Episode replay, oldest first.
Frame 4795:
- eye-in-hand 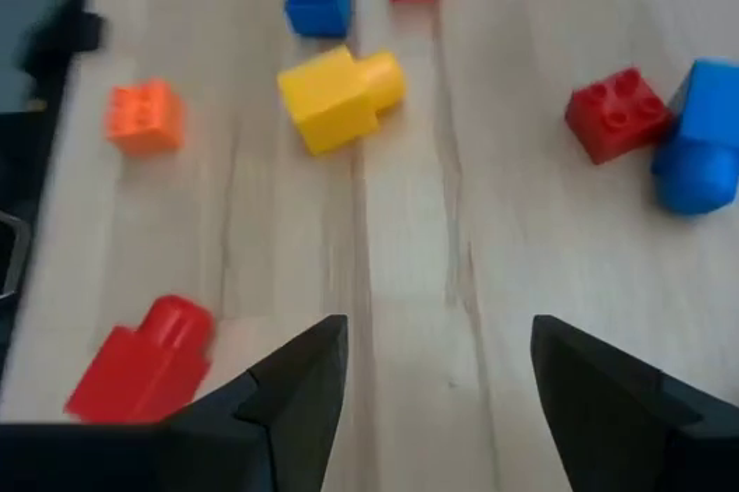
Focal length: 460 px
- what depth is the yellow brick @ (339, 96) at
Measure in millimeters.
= 210
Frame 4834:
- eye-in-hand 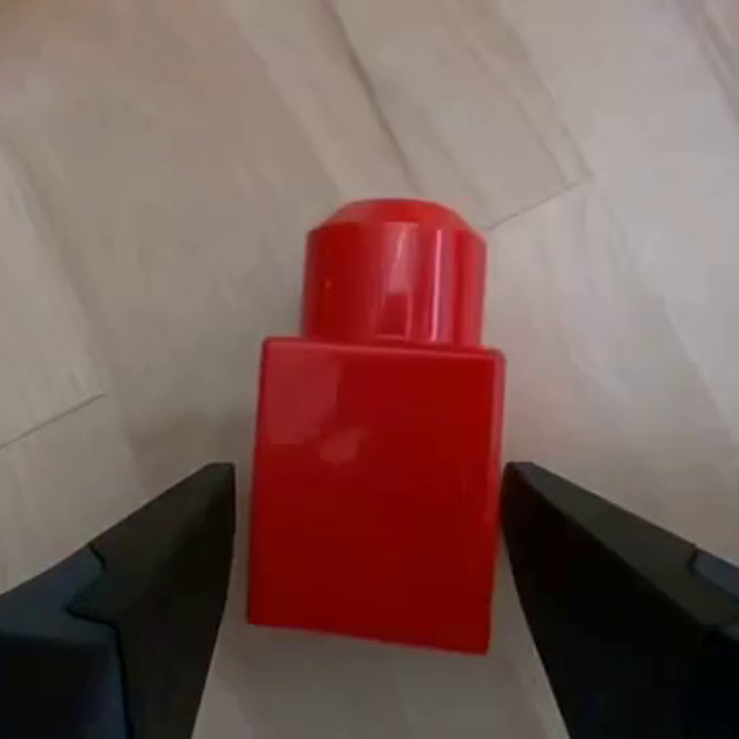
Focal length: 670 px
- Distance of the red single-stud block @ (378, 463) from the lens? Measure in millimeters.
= 79
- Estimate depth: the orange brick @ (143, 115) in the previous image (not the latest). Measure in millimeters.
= 237
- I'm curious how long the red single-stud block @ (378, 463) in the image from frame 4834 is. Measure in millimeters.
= 55
